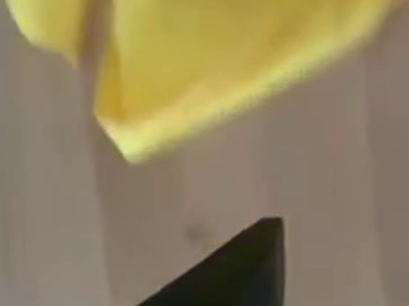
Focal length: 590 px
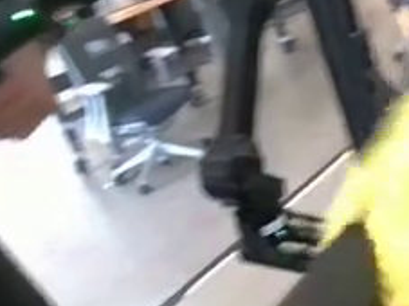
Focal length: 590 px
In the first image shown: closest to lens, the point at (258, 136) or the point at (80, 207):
the point at (258, 136)
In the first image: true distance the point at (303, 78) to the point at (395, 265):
3.8 inches
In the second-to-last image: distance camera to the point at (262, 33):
10.6 inches
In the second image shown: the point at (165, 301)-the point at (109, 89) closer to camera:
the point at (165, 301)
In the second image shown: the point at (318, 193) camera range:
107.7 inches
